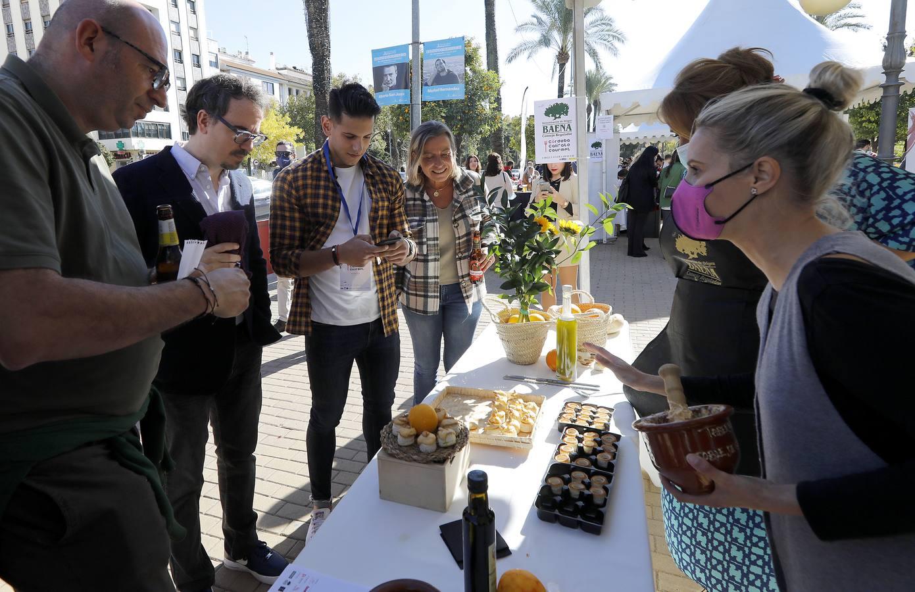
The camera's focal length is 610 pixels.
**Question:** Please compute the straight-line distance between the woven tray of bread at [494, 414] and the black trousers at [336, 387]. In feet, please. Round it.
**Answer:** 3 ft

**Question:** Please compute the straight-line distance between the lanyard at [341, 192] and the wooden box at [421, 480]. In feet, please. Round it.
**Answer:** 4 ft

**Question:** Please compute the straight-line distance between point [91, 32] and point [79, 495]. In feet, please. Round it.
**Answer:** 4 ft

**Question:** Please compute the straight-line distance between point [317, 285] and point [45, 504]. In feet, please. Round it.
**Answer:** 4 ft

